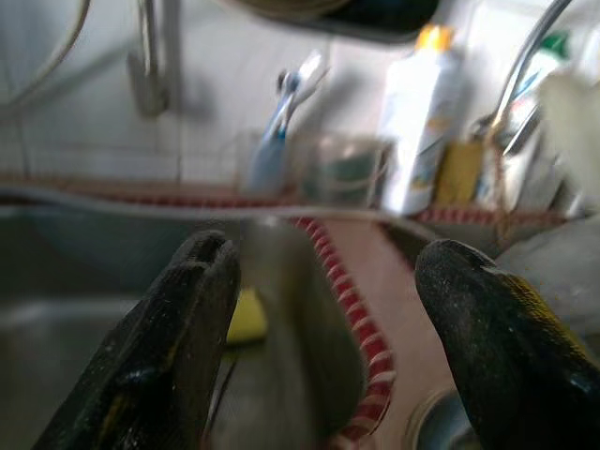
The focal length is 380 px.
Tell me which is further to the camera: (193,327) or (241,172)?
(241,172)

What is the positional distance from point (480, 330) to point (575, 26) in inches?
25.86

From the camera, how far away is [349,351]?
298 millimetres

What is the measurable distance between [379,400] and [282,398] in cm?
20.1

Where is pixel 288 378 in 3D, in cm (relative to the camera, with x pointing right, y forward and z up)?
(-1.6, 41.9, -17.2)

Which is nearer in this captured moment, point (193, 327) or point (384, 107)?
point (193, 327)

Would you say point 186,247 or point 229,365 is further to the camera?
point 229,365

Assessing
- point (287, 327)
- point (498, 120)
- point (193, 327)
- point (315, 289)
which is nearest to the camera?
point (193, 327)

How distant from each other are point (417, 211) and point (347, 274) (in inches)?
8.04

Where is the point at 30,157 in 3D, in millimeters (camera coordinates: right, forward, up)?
(-342, 471, 83)

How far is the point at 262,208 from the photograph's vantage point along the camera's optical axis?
47.3 centimetres

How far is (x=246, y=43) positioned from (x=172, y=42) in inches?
3.45

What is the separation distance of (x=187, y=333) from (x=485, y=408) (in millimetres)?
57

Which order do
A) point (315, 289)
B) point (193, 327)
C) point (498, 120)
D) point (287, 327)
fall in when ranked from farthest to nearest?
point (498, 120) → point (287, 327) → point (315, 289) → point (193, 327)

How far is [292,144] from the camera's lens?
1.506ft

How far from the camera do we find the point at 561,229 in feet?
1.750

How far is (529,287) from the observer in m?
0.074

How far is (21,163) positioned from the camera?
472 mm

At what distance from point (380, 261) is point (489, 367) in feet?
1.054

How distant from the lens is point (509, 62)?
1.760ft

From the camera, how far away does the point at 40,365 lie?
409 mm

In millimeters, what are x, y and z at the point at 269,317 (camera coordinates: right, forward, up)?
(-43, 485, -120)

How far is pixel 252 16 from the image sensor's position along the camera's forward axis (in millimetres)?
447
